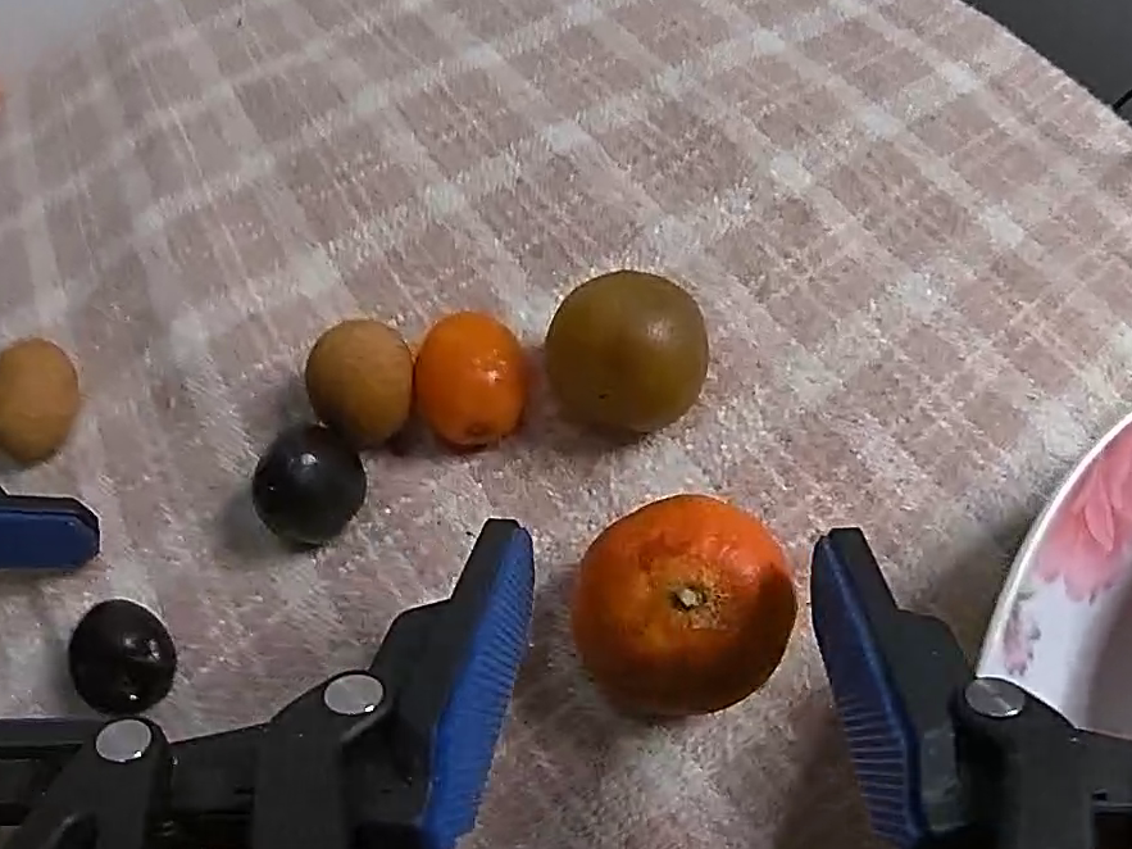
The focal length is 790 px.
The white floral plate at [1095, 626] has a depth from the camera of 12.8 cm.
The brown-green fruit at [626, 349] is roughly 3.2 cm across.
The distance between the camera and the tan oval fruit at [33, 389] comes out to 14.4 cm.
